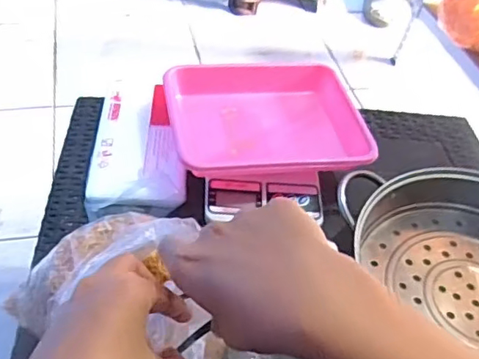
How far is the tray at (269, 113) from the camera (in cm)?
65.8
